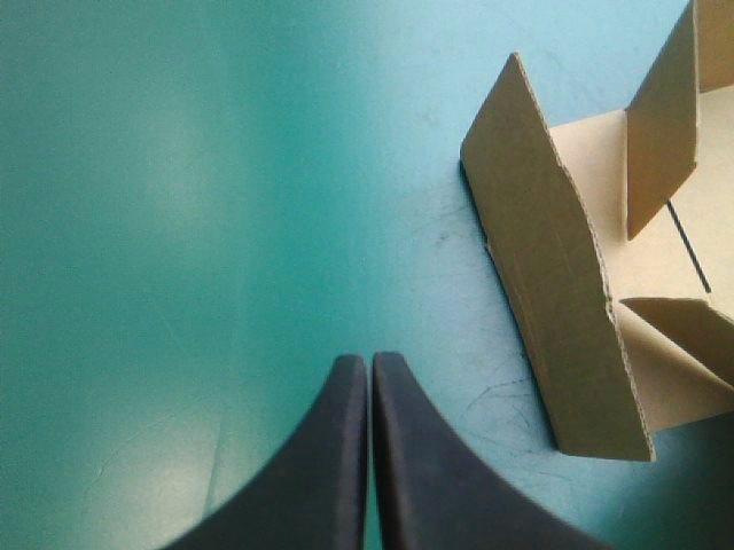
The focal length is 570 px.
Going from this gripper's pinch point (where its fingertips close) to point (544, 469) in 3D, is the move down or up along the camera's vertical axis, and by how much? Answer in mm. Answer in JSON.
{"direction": "down", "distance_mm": 83}

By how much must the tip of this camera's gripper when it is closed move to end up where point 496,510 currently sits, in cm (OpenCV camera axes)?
(1.4, -0.2, -5.5)

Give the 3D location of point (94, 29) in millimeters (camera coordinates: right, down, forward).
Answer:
(-181, -147, 387)

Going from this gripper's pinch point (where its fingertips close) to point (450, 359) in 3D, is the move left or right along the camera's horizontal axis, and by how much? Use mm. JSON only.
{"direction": "right", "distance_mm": 47}

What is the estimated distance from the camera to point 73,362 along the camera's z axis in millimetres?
328

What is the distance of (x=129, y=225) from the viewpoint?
1.140 ft

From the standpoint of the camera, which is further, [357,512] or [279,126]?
[279,126]

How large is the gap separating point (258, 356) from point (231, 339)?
0.063 feet

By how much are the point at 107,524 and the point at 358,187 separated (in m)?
0.229

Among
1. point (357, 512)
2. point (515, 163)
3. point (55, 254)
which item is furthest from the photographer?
point (55, 254)

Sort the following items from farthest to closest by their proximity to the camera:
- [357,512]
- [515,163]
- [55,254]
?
[55,254], [515,163], [357,512]

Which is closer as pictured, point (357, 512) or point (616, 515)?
point (357, 512)

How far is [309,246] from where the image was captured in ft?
1.099

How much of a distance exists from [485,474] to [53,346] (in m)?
0.324

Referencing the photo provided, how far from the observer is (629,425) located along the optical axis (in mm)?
226

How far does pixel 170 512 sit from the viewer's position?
303 mm

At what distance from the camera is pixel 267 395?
31.5 cm

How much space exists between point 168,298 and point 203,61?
0.158m

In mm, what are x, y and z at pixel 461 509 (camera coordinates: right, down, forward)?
(11, 30, 65)

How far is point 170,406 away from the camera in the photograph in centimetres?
31.7

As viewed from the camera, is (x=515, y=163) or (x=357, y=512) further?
(x=515, y=163)

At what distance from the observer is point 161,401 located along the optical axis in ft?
1.043

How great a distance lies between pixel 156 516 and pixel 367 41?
305mm

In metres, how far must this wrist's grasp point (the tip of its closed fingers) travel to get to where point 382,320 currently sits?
0.201

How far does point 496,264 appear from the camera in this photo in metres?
0.322

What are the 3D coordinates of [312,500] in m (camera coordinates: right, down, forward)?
(-0.006, 0.030, 0.068)
